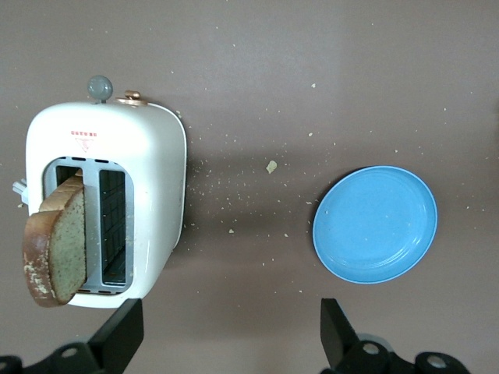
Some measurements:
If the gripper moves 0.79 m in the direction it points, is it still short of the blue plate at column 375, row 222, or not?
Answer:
No.
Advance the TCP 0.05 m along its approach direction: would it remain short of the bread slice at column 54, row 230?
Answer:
Yes.
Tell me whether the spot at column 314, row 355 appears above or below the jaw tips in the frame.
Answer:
Below.
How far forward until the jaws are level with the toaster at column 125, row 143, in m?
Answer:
0.130
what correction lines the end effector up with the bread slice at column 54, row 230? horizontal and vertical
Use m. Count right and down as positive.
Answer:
[-0.156, -0.021]
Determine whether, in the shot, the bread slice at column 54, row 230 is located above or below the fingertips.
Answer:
Above.
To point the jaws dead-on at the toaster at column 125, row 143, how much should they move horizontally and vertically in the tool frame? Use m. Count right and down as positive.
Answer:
[-0.110, -0.095]
